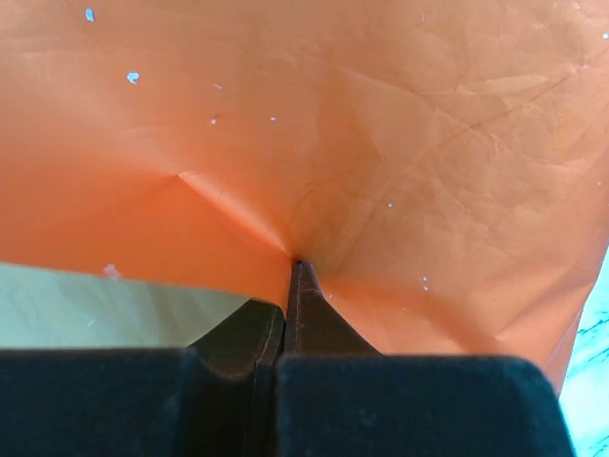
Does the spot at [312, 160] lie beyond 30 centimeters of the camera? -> nope
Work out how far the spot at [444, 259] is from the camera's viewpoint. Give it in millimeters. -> 165
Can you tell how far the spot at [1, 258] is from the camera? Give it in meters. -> 0.125
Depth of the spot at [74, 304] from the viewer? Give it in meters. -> 0.136
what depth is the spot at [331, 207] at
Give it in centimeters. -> 14.8
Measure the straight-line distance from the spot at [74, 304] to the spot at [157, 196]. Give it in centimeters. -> 4.0
